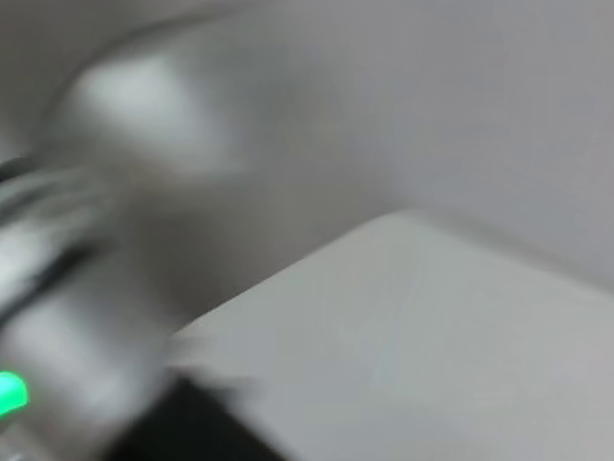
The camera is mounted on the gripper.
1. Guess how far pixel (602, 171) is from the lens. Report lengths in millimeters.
621 mm.
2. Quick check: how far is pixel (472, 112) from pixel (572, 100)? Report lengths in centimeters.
9.2 cm.
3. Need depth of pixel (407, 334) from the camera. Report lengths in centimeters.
70.8 cm.
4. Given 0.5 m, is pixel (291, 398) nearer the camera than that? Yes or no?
No.
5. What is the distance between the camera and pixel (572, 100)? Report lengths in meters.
0.614 m.
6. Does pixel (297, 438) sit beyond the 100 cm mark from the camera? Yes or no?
No.
